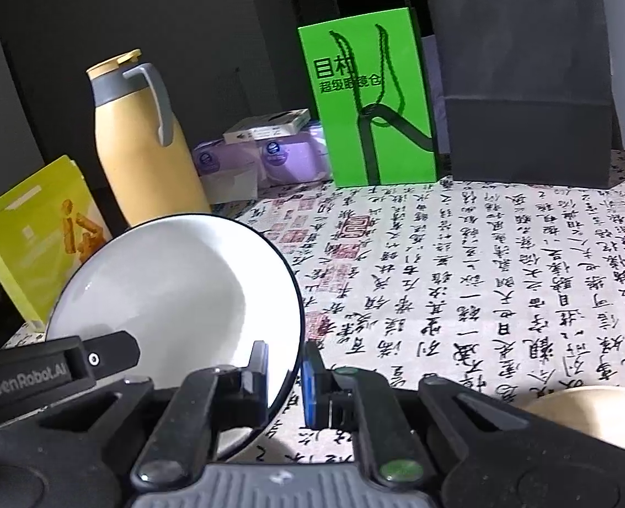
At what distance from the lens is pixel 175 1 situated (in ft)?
8.20

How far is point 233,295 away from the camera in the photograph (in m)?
0.18

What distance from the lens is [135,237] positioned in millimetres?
173

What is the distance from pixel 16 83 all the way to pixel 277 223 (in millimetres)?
2780

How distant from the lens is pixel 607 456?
53 millimetres

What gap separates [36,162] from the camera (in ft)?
7.80

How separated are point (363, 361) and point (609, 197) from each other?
439 millimetres

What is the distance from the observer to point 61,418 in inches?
2.60

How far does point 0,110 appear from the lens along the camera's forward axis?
2040 mm

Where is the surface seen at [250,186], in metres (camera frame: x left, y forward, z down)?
(0.110, 0.725, -0.122)

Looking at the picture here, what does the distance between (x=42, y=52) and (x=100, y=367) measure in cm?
324.5

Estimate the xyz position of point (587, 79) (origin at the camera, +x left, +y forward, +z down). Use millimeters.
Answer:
(-385, 435, -238)

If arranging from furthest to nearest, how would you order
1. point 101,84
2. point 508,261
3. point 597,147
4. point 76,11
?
point 76,11, point 101,84, point 597,147, point 508,261

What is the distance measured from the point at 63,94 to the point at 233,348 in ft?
10.22

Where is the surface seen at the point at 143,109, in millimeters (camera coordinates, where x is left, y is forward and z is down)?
(250, 552, -218)

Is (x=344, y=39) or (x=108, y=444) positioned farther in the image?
(x=344, y=39)

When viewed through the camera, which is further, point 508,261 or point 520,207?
point 520,207

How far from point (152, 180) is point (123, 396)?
22.41 inches

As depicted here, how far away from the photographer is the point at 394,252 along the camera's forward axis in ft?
1.63

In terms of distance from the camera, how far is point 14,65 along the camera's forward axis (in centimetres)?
209.3

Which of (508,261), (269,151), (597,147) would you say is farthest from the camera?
(269,151)

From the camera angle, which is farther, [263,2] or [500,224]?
[263,2]

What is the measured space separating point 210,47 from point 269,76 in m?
0.50
